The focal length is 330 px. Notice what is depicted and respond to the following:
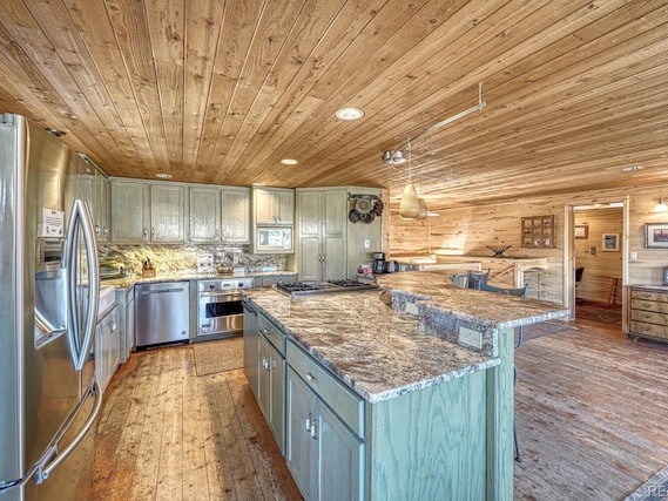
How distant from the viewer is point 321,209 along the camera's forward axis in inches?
202

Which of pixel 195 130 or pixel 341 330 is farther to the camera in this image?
pixel 195 130

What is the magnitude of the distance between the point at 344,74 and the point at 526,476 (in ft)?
8.34

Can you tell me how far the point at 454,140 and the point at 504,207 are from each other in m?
4.64

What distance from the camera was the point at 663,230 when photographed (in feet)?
14.7

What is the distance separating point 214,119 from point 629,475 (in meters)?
3.50

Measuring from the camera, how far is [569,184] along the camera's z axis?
4.75 meters

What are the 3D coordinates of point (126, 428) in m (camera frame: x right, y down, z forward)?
(-1.55, 1.34, 2.54)

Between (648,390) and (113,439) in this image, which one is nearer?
(113,439)

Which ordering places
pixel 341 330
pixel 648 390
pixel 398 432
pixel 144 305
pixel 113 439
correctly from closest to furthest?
pixel 398 432
pixel 341 330
pixel 113 439
pixel 648 390
pixel 144 305

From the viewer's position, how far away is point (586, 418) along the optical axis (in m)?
2.53

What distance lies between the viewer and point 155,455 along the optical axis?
2217 millimetres

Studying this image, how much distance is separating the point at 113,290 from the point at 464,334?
3321mm

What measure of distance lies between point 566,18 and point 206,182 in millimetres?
4544

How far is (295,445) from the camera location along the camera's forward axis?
179cm

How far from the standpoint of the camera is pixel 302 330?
1779mm

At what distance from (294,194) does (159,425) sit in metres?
3.61

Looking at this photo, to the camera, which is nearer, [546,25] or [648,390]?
[546,25]

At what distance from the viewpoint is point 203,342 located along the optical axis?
464 cm

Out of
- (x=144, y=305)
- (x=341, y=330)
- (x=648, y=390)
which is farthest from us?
(x=144, y=305)

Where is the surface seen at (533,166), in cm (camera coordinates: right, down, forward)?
(228, -96, 365)

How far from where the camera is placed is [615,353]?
13.1 feet

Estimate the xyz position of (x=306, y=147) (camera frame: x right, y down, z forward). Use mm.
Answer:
(-238, -937, 2991)
